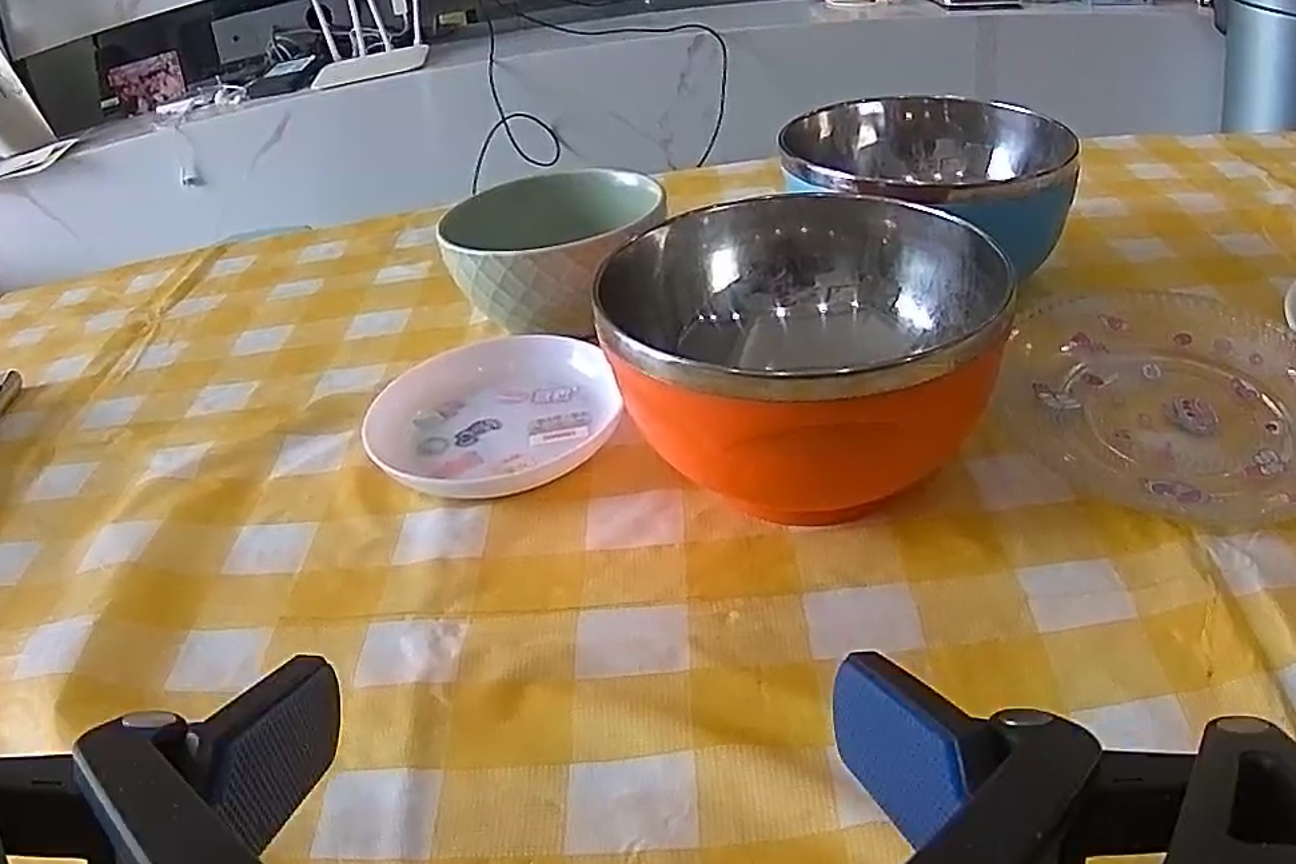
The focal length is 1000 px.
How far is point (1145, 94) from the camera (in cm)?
147.0
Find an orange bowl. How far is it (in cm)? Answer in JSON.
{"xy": [804, 395], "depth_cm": 24.4}
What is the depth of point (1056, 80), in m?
1.476
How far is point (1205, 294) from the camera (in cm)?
38.1
